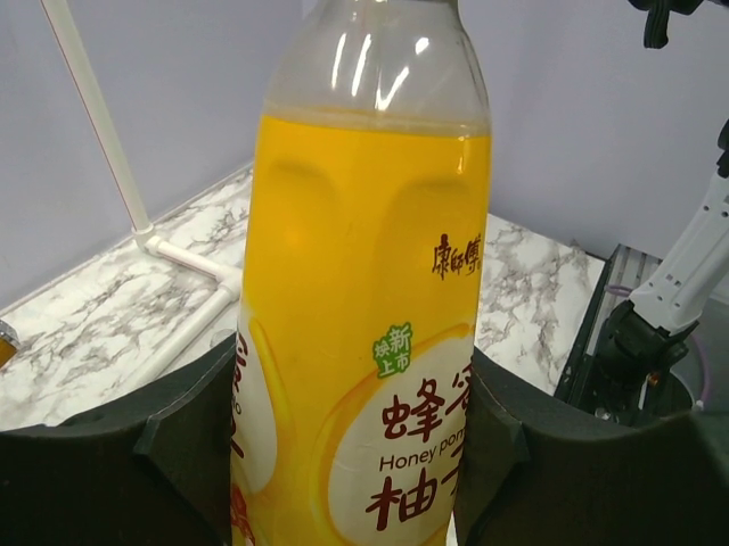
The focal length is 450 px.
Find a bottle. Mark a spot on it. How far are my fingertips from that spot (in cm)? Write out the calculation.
Where the fingertips would meet: pixel (348, 335), depth ≈ 14.9 cm
Bottle: pixel (373, 167), depth ≈ 7.5 cm
Ahead = object depth − fingertip depth = 7.5 − 14.9 = -7.4 cm
Right of the fingertips ≈ 0.8 cm
Down from the fingertips ≈ -3.7 cm
Straight-line distance = √(ahead² + right² + down²) = √((-7.4)² + 0.8² + (-3.7)²) = 8.3 cm
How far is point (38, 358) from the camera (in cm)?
58.8
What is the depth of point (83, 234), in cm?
70.5
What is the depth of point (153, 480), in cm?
7.0
